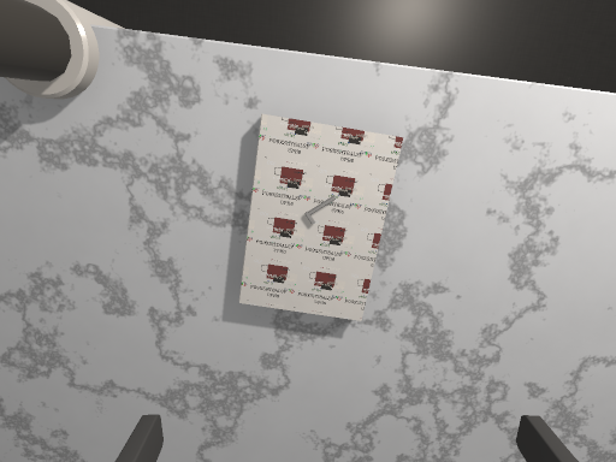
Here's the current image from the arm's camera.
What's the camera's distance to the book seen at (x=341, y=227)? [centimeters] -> 37.9 centimeters
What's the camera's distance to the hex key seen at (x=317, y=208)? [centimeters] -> 37.0 centimeters
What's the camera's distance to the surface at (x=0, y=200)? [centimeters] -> 39.1 centimeters
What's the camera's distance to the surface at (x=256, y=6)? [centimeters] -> 97.1 centimeters
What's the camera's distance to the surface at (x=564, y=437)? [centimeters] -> 47.5 centimeters
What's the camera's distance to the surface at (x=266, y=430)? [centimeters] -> 47.5 centimeters
